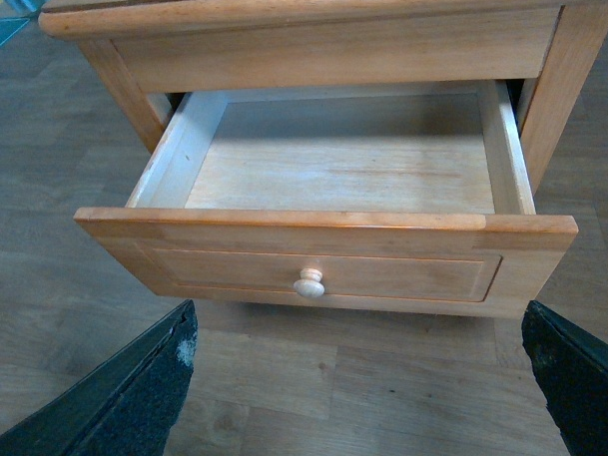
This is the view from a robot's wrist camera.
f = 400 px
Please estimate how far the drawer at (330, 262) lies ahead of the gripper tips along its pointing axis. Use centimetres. 18.3
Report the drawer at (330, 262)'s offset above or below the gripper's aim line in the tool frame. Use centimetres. 11.8 down
